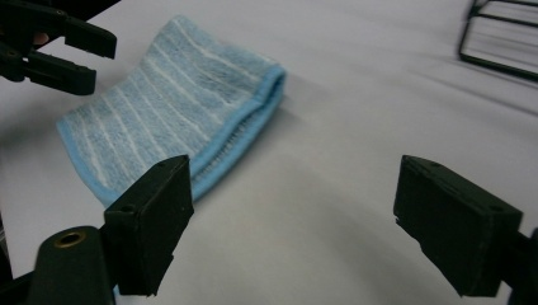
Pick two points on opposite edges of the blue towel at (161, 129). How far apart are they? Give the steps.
Real size ≈ 15.8 cm
Edges: (94, 191), (249, 51)
Size in pixels = √((249 − 94)² + (191 − 51)²) = 209 px
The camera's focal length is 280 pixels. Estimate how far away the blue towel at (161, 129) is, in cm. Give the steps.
Depth = focal length × real size / size in pixels = 280 × 15.8 / 209 = 21.2 cm
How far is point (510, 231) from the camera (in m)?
0.063
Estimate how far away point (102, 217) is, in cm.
18.9
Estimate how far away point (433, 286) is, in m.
0.121
